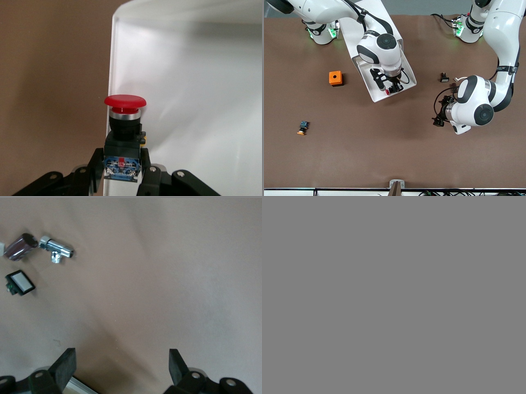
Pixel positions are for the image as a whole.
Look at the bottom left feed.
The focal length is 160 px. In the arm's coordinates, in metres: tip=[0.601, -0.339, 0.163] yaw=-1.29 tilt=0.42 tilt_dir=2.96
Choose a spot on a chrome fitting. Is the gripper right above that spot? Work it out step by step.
Chrome fitting: at (56, 248)
Going straight down, the gripper lands at: (143, 291)
Offset right in the image ≈ -0.155 m
Offset up in the image ≈ 0.084 m
Image right, in the arm's axes = (cos(yaw), sin(yaw)) = (cos(-1.29), sin(-1.29)) = (0.277, -0.961)
Image up, in the arm's axes = (-sin(yaw), cos(yaw)) = (0.961, 0.277)
Move = offset right · image right + offset up · image up = -0.155 · (0.277, -0.961) + 0.084 · (0.961, 0.277) = (0.038, 0.172) m
New position = tip + move = (0.601, -0.339) + (0.038, 0.172) = (0.639, -0.167) m
Length of the move = √(0.038² + 0.172²) = 0.176 m
Lined up (within 0.02 m)? 0.176 ≥ 0.02, so no
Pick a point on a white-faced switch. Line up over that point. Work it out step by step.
White-faced switch: at (20, 282)
Going straight down, the gripper lands at: (143, 291)
Offset right in the image ≈ -0.261 m
Offset up in the image ≈ 0.013 m
Image right, in the arm's axes = (cos(yaw), sin(yaw)) = (cos(-1.29), sin(-1.29)) = (0.277, -0.961)
Image up, in the arm's axes = (-sin(yaw), cos(yaw)) = (0.961, 0.277)
Move = offset right · image right + offset up · image up = -0.261 · (0.277, -0.961) + 0.013 · (0.961, 0.277) = (-0.060, 0.254) m
New position = tip + move = (0.601, -0.339) + (-0.060, 0.254) = (0.541, -0.085) m
Length of the move = √((-0.060)² + 0.254²) = 0.261 m
Lined up already (within 0.02 m)? 0.261 ≥ 0.02, so no
